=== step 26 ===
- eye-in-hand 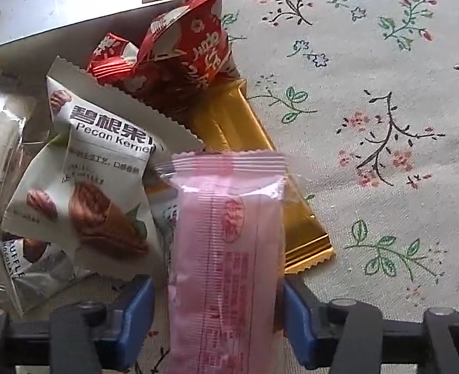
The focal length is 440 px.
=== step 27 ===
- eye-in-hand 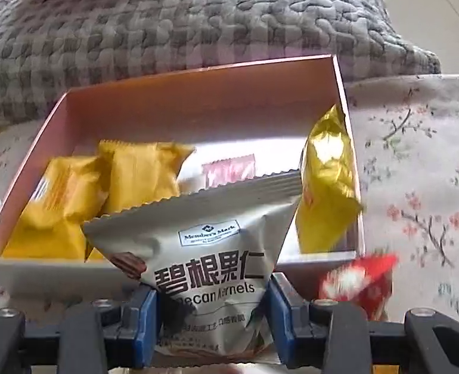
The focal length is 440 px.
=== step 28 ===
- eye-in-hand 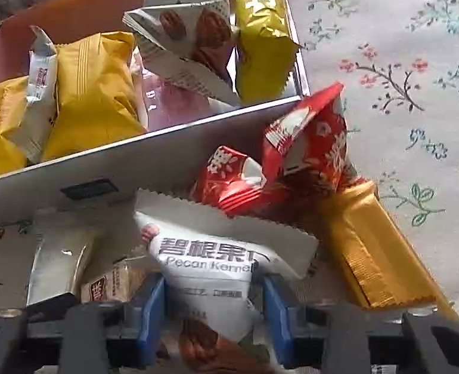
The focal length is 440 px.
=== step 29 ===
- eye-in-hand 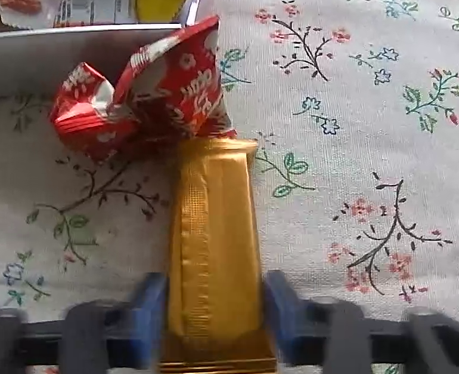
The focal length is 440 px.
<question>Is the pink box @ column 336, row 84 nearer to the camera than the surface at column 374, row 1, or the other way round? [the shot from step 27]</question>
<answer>Depth-wise, of the surface at column 374, row 1 and the pink box @ column 336, row 84, the nearer is the pink box @ column 336, row 84.</answer>
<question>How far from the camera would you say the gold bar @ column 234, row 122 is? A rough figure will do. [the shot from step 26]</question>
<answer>The camera is separated from the gold bar @ column 234, row 122 by 21cm.</answer>
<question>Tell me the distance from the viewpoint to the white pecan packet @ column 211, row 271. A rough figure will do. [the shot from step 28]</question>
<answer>The white pecan packet @ column 211, row 271 lies at roughly 13cm from the camera.</answer>
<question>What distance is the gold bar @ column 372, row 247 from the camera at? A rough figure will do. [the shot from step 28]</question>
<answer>The estimated depth of the gold bar @ column 372, row 247 from the camera is 19cm.</answer>
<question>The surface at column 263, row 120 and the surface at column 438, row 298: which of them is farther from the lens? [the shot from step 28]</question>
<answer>Looking at the surface at column 263, row 120 and the surface at column 438, row 298, the one further back is the surface at column 263, row 120.</answer>
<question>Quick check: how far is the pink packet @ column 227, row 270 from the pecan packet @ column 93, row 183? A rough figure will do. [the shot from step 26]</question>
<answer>Going straight from the pink packet @ column 227, row 270 to the pecan packet @ column 93, row 183 covers 7cm.</answer>
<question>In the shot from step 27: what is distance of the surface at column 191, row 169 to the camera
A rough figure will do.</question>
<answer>The range from the camera to the surface at column 191, row 169 is 36cm.</answer>
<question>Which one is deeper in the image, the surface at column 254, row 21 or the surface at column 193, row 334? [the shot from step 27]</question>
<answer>Between the surface at column 254, row 21 and the surface at column 193, row 334, the one that lies farther from the camera is the surface at column 254, row 21.</answer>
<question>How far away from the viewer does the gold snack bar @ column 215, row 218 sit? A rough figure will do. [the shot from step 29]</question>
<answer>The gold snack bar @ column 215, row 218 is at a depth of 15cm.</answer>
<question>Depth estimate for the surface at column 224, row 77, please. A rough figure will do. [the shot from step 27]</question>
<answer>The picture puts the surface at column 224, row 77 at a depth of 38cm.</answer>
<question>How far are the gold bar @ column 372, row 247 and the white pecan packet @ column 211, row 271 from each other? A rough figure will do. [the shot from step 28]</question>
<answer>Taking depth into account, the gold bar @ column 372, row 247 and the white pecan packet @ column 211, row 271 are 9cm apart.</answer>
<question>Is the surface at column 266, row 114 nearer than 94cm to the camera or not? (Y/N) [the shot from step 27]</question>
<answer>Y</answer>
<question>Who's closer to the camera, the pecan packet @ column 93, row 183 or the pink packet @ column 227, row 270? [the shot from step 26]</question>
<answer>Between the pink packet @ column 227, row 270 and the pecan packet @ column 93, row 183, the nearer to the camera turns out to be the pink packet.</answer>
